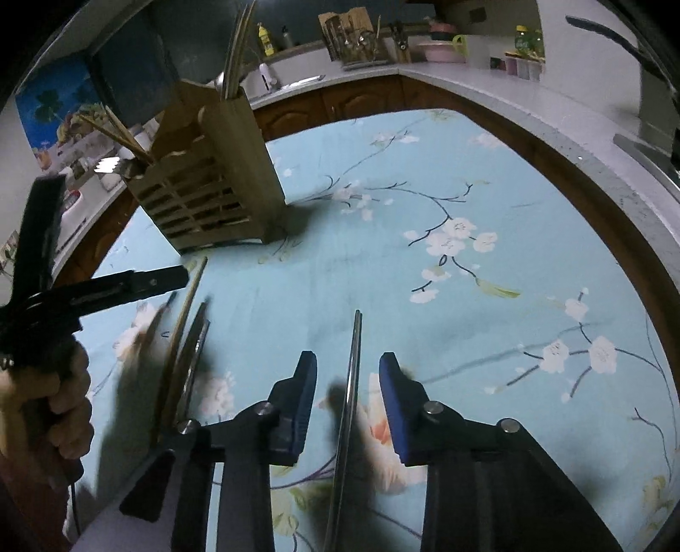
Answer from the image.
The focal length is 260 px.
the metal chopstick seen at <352, 361>-the flowered desk seen at <424, 178> closer to camera - the metal chopstick
more distant: pixel <327, 258> or pixel <415, 480> - pixel <327, 258>
pixel <264, 418> depth from viewpoint - 3 inches
larger camera distance pixel <188, 435> or pixel <147, 436> - pixel <147, 436>
pixel <480, 318> vs pixel <321, 208> nearer - pixel <480, 318>
Euclidean distance the metal chopstick seen at <352, 361> to the flowered desk seen at <424, 178> - 8 inches
Distance (pixel <415, 480>, pixel <327, 258>) - 6 inches
